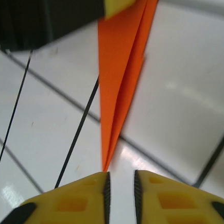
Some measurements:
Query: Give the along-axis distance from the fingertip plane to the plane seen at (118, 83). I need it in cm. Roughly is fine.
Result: 8 cm from the fingertips.
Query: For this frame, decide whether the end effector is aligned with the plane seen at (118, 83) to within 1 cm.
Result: No
